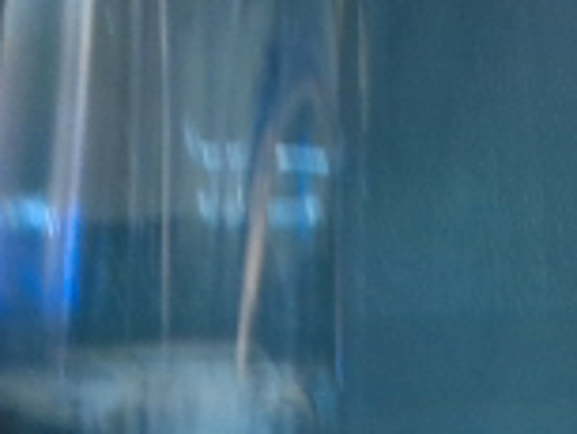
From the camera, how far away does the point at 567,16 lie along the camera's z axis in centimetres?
45.3

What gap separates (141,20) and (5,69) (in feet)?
0.100

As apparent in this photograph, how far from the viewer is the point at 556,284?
42.6 centimetres

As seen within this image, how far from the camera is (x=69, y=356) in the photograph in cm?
23.4

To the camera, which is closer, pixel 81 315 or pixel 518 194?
pixel 81 315

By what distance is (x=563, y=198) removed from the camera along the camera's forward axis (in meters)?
0.434

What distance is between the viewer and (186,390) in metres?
0.229

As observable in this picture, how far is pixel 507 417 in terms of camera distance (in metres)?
0.416

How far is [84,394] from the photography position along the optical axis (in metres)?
0.231

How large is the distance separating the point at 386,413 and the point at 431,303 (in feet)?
0.144

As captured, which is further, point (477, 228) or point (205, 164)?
point (477, 228)

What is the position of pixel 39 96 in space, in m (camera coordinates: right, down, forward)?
(-0.052, -0.026, 0.250)

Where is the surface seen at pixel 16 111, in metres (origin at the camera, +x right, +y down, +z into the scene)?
(-0.057, -0.022, 0.250)

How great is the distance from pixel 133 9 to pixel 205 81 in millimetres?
22

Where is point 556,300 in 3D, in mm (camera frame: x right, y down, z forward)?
(100, 31, 425)

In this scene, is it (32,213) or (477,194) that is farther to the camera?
(477,194)

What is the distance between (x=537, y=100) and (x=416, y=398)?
0.126 m

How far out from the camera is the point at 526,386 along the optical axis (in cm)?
41.8

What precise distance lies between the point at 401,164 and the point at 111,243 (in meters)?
0.222

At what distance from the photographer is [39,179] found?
245mm
